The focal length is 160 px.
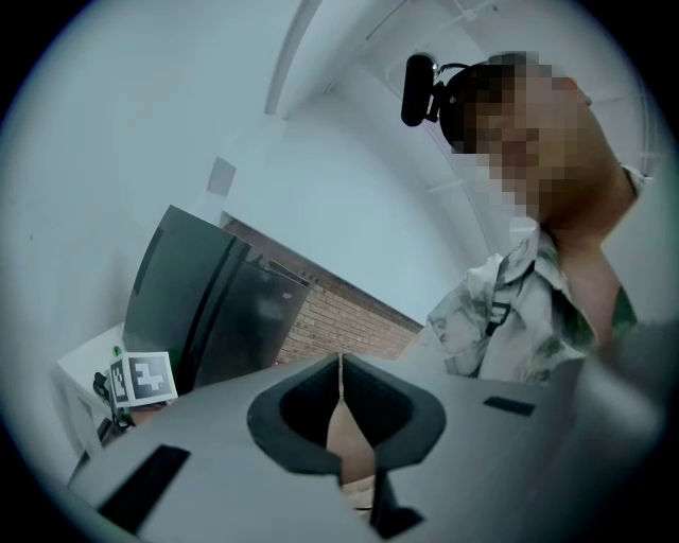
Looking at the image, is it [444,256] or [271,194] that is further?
[444,256]

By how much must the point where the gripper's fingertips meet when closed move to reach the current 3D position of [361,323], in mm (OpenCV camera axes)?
(225, 503, 1557)

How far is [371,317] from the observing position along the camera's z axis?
5.690 feet

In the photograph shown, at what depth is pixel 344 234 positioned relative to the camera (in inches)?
53.99

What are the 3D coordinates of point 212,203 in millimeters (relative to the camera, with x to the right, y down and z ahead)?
(-806, -443, 814)

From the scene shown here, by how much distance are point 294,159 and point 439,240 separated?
7.144ft

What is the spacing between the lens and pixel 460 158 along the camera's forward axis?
1.309 m

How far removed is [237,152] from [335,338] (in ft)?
5.670

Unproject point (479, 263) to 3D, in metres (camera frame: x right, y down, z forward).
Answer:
(2.892, -0.187, 2.702)

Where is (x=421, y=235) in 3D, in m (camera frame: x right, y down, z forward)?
(1.065, -0.475, 1.914)

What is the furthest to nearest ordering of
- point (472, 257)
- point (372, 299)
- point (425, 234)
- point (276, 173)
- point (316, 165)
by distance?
point (472, 257), point (425, 234), point (372, 299), point (316, 165), point (276, 173)

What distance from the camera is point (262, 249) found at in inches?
45.89

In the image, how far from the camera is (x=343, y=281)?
152.7 cm

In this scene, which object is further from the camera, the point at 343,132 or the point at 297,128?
the point at 343,132

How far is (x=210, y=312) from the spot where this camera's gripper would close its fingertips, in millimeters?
252

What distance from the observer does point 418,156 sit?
61.59 inches

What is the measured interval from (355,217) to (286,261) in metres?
0.724

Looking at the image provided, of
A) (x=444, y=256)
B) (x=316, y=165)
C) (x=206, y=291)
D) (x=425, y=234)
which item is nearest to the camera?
(x=206, y=291)

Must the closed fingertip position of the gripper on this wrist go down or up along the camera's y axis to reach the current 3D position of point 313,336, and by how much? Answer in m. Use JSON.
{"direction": "down", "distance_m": 0.539}

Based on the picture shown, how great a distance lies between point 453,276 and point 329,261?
2381 millimetres

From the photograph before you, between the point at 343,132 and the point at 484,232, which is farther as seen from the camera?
the point at 484,232

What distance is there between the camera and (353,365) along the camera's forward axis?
0.290ft

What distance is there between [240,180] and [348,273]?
3.696ft

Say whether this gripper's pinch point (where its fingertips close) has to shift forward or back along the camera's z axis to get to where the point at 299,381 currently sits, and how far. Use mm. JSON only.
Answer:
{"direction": "back", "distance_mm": 43}

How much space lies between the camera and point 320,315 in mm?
1435

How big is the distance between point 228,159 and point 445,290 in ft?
10.031

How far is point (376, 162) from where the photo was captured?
1489mm
